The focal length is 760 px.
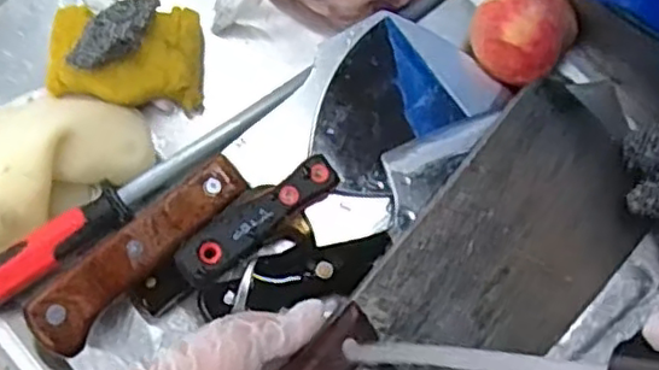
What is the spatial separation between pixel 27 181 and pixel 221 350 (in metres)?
0.19

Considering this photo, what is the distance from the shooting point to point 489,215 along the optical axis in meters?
0.50

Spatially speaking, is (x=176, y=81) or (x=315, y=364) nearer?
(x=315, y=364)

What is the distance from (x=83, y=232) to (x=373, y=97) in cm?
21.6

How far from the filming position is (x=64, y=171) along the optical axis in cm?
50.2

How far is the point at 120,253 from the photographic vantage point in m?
0.47

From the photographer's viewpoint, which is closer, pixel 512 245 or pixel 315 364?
pixel 315 364

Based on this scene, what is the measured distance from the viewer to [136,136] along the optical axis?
521 mm

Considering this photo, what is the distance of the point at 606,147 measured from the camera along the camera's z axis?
1.755ft

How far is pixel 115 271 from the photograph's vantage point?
469mm

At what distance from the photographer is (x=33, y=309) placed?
1.503 feet

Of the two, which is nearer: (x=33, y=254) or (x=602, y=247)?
(x=33, y=254)

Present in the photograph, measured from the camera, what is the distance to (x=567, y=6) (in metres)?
0.52

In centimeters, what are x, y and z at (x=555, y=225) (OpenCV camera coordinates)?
(14.9, 2.8, 51.4)

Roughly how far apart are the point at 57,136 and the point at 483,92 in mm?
296

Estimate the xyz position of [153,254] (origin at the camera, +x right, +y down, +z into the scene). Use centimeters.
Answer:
(-11.2, 4.5, 47.4)

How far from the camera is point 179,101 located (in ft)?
1.75

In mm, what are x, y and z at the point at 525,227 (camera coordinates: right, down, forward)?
(128, 28, 506)

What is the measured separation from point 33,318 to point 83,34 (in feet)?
0.66

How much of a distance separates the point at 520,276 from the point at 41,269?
1.026ft

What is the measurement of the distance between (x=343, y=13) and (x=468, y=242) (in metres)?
0.19
